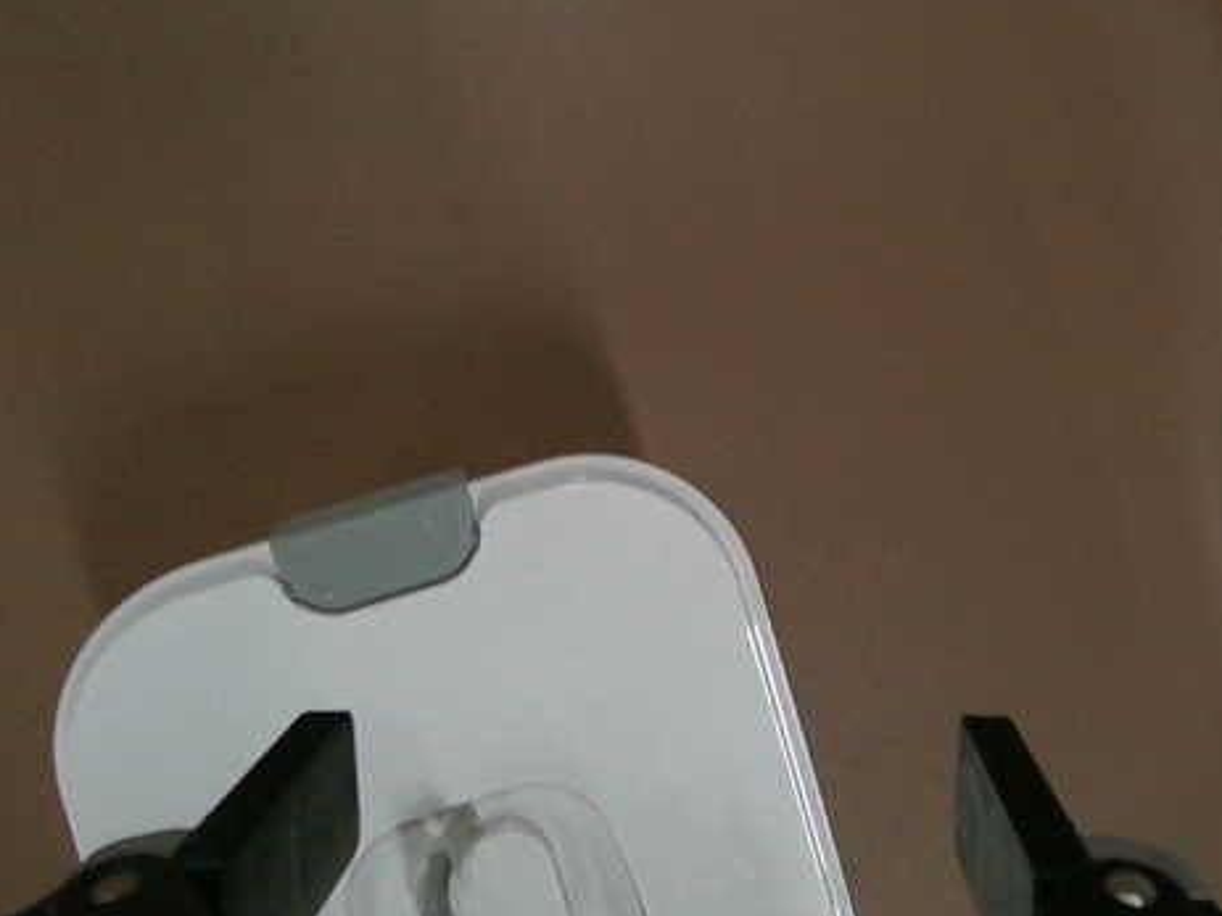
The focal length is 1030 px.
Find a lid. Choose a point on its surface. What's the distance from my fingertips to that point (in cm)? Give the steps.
Where the fingertips would meet: pixel (656, 770), depth: about 16.4 cm
Lid: pixel (592, 809), depth: about 35.3 cm
Ahead = object depth - fingertip depth = 35.3 - 16.4 = 18.9 cm
Right of the fingertips: about -3.4 cm
Down from the fingertips: about 8.5 cm
Distance = sqrt(ahead^2 + right^2 + down^2) = sqrt(18.9^2 + (-3.4)^2 + 8.5^2) = 21.0 cm
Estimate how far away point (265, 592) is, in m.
0.33
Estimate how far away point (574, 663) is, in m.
0.35
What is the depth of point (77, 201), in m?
0.46
